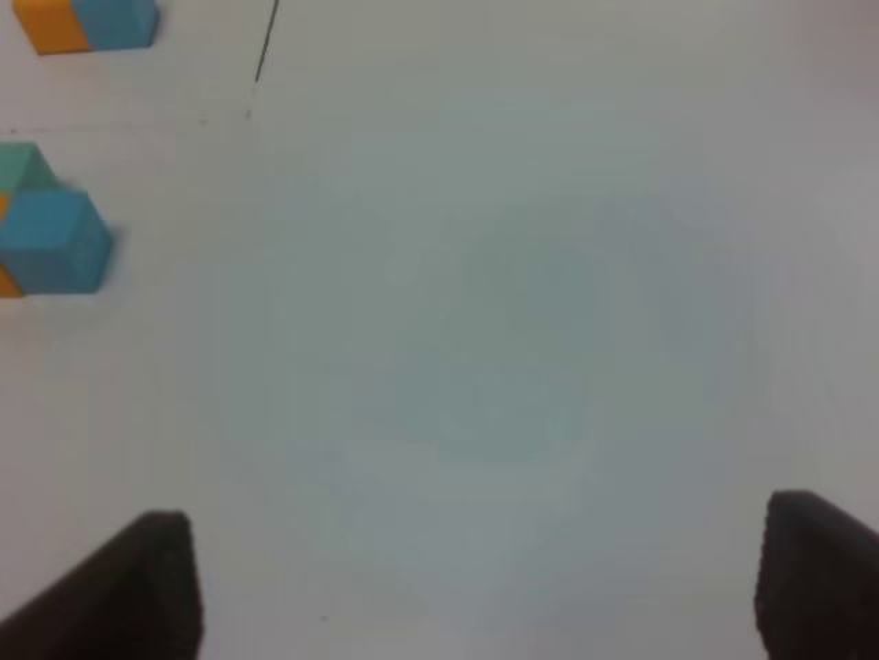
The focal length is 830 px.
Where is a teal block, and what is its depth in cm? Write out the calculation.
Location: (25, 171)
Edges: (29, 143), (29, 189)
Size in pixels = 189 - 143 = 46 px
Actual size ≈ 2.7 cm
Depth = focal length * actual size / size in pixels = 830 * 2.7 / 46 = 48.7 cm
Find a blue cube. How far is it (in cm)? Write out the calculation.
Location: (56, 241)
Edges: (56, 190), (56, 292)
Size in pixels = 292 - 190 = 102 px
Actual size ≈ 5.4 cm
Depth = focal length * actual size / size in pixels = 830 * 5.4 / 102 = 43.9 cm
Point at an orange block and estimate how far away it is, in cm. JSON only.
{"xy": [50, 21], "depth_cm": 56.2}
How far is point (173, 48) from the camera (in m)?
0.575
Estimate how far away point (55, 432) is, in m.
0.401
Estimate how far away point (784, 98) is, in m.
0.519
